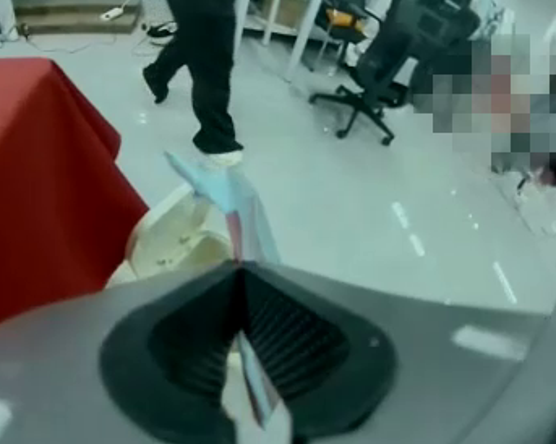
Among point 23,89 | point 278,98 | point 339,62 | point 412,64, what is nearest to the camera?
point 23,89

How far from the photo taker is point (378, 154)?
1.591 m

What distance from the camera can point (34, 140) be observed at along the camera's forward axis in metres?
0.116

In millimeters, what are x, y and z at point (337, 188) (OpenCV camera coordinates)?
(320, -167, 1306)

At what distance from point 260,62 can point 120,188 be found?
6.624 ft

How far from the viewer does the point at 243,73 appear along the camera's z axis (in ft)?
5.280

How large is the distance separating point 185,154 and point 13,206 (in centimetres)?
106.3

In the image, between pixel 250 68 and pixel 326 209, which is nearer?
pixel 326 209

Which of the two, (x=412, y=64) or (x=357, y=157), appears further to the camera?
(x=357, y=157)

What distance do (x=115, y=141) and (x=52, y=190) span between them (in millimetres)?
176

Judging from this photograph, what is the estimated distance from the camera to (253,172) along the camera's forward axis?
1.172 m

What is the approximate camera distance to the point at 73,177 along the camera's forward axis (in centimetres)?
17.0

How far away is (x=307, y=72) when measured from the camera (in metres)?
1.940

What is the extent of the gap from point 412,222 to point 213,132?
3.895ft

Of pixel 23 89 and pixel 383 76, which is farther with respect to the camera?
pixel 383 76

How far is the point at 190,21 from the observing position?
1.919ft

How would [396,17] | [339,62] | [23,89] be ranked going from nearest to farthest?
[23,89], [396,17], [339,62]

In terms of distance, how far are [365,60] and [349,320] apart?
1500 mm

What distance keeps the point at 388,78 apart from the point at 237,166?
96.4 cm

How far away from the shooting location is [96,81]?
1.083 meters

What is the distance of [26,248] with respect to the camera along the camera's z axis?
11.5cm

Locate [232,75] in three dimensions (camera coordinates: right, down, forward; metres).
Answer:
(-0.316, -1.070, 1.548)

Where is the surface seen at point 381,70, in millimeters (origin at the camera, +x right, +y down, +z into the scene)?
(630, -810, 1181)
